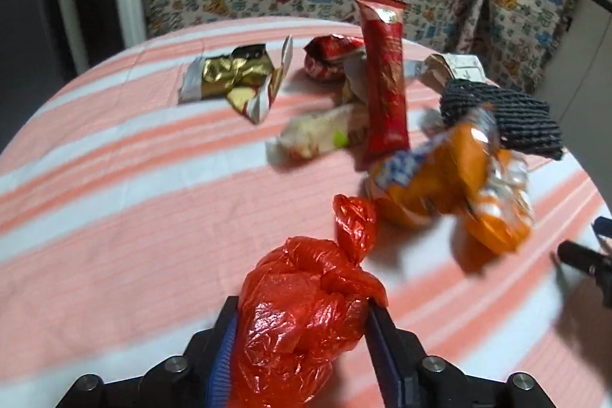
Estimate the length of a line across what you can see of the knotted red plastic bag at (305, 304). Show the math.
Physical size: about 4.8 cm
Edge pixels: (256, 266), (356, 343)
Apparent size = sqrt((356 - 256)^2 + (343 - 266)^2) = 126 px
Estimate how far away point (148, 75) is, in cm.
26.2
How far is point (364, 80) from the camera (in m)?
0.201
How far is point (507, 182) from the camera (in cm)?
14.9
